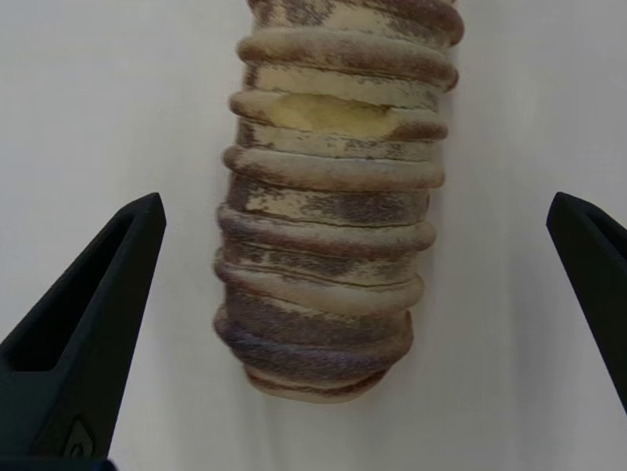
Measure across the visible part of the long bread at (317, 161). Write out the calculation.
True span: about 6.4 cm
Opposite edges: (227, 149), (443, 179)
Span in pixels = sqrt((443 - 227)^2 + (179 - 149)^2) = 218 px
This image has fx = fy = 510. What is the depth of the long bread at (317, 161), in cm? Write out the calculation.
Distance from the camera = focal length * true span / span in pixels = 510 * 6.4 / 218 = 15.0 cm
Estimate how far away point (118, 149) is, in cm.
17.9
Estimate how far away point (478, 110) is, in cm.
18.0
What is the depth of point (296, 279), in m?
0.145
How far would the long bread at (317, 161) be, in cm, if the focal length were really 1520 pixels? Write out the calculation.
Distance from the camera = focal length * true span / span in pixels = 1520 * 6.4 / 218 = 44.6 cm
